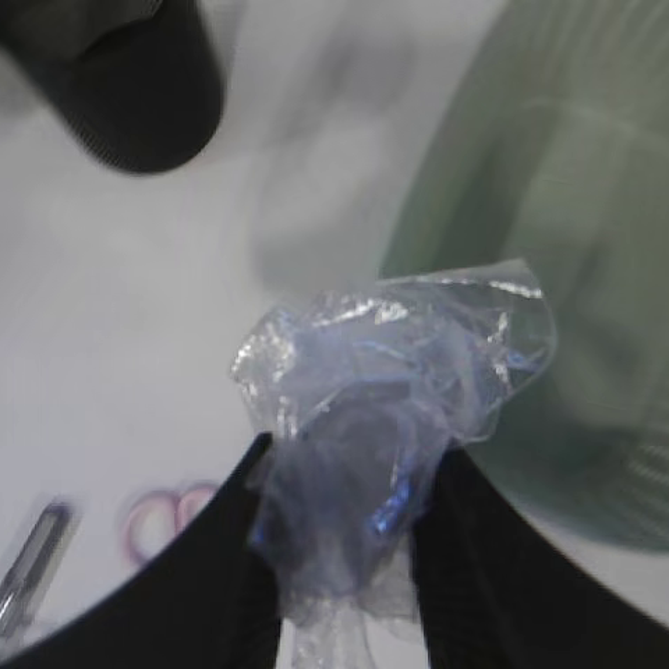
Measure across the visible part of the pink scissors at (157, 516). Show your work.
Physical size ≈ 4.2 cm
Edges: (124, 547), (195, 482)
Size in the image = √((195 − 124)² + (547 − 482)²) = 96 px
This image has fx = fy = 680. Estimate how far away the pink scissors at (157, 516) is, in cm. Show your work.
Distance = focal length × physical size ÷ size in the image = 680 × 4.2 ÷ 96 = 29.8 cm
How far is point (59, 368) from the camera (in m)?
0.329
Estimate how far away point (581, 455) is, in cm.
31.7
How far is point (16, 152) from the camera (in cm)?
34.7
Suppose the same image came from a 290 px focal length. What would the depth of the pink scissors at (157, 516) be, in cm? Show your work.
Distance = focal length × physical size ÷ size in the image = 290 × 4.2 ÷ 96 = 12.7 cm
